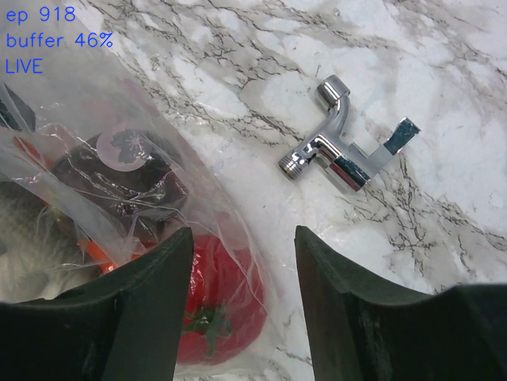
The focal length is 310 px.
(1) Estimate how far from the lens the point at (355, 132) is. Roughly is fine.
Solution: 25 cm.
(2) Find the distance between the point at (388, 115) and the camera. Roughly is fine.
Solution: Approximately 25 cm.
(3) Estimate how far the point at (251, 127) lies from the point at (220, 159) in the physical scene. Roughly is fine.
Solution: I get 4 cm.
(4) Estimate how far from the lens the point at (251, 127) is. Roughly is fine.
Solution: It's about 25 cm away.
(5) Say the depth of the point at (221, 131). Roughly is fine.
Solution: About 25 cm from the camera.
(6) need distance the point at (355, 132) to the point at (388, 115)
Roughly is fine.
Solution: Just about 3 cm.
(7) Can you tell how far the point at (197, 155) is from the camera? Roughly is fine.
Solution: About 25 cm.
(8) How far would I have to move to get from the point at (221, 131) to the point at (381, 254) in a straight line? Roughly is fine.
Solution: It comes to 16 cm.
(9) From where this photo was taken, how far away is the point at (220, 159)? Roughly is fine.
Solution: It's roughly 25 cm from the lens.
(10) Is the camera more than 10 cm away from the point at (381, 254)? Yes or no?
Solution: yes
